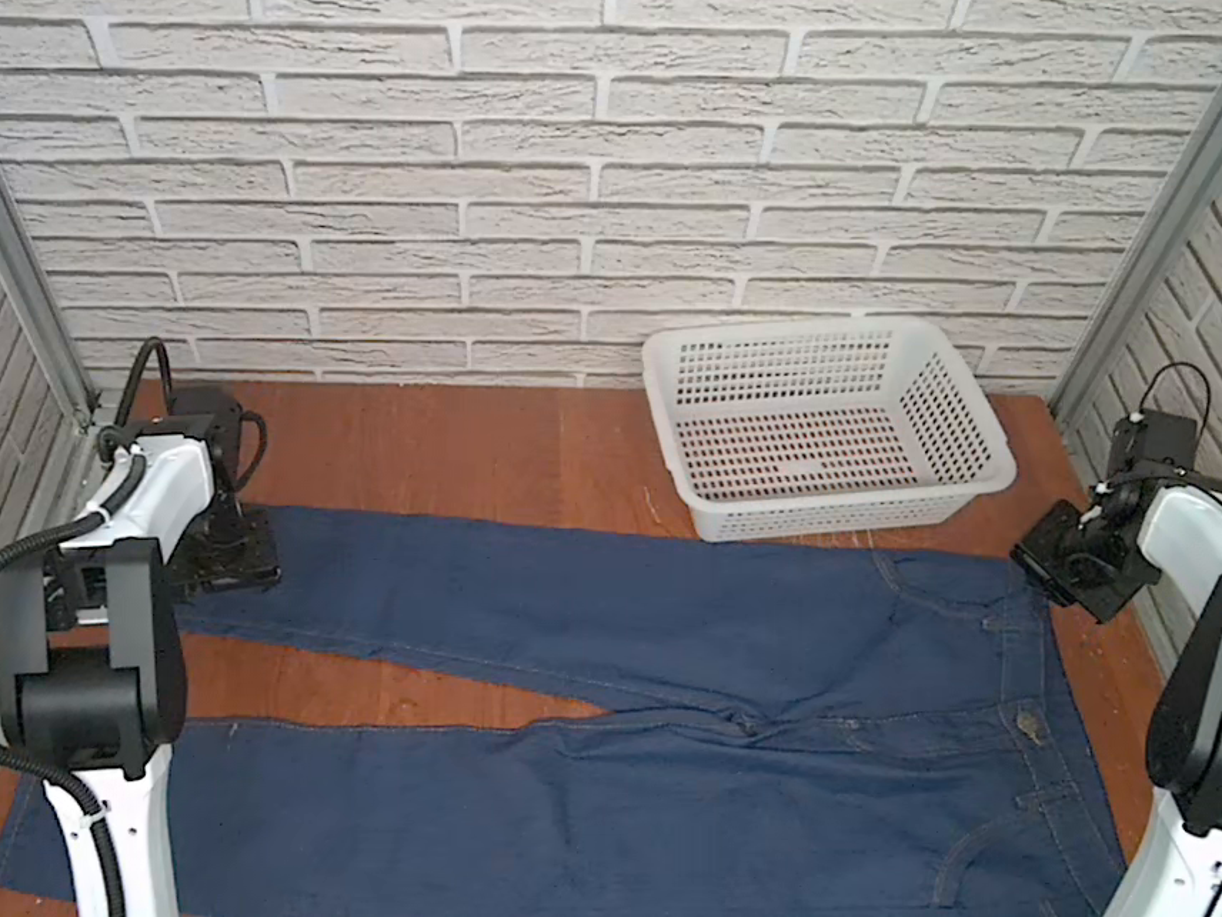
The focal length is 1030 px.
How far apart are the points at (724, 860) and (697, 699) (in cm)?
14.6
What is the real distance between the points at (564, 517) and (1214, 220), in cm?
72.2
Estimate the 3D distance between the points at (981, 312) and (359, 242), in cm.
71.7
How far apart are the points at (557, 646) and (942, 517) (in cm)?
45.0
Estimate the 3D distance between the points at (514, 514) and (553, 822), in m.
0.35
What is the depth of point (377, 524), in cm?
112.2
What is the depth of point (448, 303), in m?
1.18
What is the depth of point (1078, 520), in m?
0.94
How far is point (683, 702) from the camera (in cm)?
97.0
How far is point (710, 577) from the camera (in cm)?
109.6
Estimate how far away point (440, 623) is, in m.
1.03
